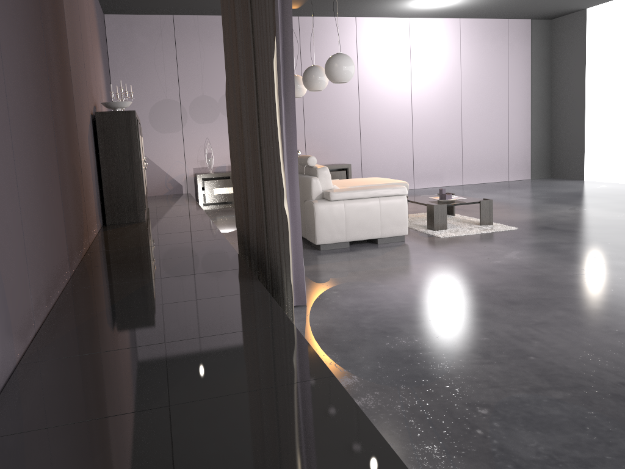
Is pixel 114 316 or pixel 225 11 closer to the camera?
pixel 114 316

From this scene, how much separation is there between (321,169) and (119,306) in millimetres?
2895

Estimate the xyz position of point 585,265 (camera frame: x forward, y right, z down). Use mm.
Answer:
(3955, 1994, 425)

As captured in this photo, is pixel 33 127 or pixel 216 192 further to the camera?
pixel 216 192

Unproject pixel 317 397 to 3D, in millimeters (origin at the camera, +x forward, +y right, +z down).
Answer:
(1545, 13, 541)

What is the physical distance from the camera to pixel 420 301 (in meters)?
3.33

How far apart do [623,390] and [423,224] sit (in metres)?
3.94

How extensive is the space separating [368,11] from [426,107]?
2002 millimetres

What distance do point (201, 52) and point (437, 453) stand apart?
7.77 m

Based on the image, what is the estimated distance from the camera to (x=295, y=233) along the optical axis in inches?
128

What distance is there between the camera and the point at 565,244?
4686mm

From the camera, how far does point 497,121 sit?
10.1 metres

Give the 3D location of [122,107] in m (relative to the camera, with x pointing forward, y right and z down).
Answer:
(5.57, -1.96, -1.03)

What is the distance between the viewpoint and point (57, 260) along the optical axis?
2.80 m

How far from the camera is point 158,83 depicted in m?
8.36

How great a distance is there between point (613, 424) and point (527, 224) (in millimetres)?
4104

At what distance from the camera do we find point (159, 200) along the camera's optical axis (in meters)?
7.22

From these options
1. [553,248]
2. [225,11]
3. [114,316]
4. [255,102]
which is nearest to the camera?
[114,316]

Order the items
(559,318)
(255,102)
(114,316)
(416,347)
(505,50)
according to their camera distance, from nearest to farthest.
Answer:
(114,316) < (416,347) < (559,318) < (255,102) < (505,50)

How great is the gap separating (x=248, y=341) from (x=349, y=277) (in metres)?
2.04

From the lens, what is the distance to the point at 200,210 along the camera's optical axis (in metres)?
5.89

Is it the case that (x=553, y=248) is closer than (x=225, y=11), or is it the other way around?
(x=225, y=11)

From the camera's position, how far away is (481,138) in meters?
10.1
